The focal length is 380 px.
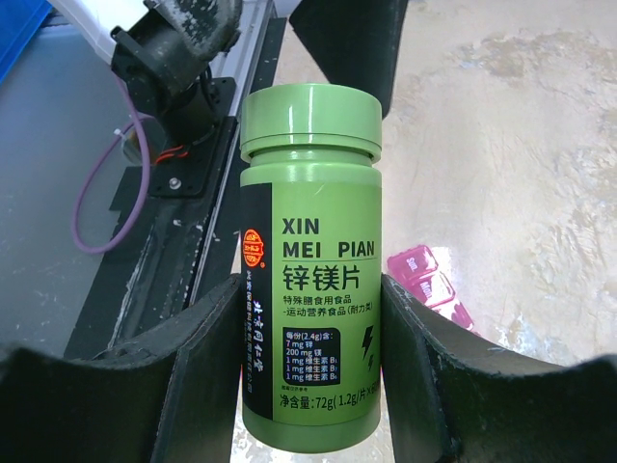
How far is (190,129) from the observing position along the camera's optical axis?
44.5 centimetres

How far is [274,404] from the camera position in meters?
0.11

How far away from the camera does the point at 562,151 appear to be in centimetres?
38.8

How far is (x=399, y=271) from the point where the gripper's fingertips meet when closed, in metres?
0.20

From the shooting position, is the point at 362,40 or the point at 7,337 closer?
the point at 362,40

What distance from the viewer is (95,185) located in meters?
0.47

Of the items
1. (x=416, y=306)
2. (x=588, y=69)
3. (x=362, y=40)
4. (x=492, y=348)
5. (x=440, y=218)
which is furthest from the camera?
(x=588, y=69)

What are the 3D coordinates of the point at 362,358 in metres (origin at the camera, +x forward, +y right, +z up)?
(0.116, 0.014, -0.037)

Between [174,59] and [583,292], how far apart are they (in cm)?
42.5

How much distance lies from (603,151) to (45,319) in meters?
0.60

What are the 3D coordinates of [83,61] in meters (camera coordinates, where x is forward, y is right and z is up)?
(0.614, -0.382, 0.289)

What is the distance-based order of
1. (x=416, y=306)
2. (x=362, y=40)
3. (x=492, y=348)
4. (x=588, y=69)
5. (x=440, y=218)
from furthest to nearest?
(x=588, y=69) → (x=440, y=218) → (x=362, y=40) → (x=416, y=306) → (x=492, y=348)

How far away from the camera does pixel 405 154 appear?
0.42 m

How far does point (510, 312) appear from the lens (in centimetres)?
32.0

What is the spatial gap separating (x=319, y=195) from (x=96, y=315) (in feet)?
1.18

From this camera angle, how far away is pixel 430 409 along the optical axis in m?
0.08

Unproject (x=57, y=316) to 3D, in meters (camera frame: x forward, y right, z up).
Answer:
(0.387, -0.267, -0.082)

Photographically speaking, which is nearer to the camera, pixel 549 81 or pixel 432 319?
pixel 432 319

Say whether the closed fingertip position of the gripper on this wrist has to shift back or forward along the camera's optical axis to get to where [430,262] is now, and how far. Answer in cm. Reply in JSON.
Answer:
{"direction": "forward", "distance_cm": 18.0}

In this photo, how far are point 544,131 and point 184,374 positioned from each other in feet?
1.48

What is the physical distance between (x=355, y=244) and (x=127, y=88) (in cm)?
35.9

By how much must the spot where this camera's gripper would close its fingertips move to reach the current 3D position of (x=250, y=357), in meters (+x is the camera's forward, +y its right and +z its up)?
(-0.030, -0.019, -0.020)

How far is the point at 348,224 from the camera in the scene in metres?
0.11

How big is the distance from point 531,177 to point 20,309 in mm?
550

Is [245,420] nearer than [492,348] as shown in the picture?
No

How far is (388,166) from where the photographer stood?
0.42 metres

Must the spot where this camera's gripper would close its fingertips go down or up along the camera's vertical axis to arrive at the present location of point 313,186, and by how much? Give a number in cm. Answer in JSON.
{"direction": "up", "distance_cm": 3.2}
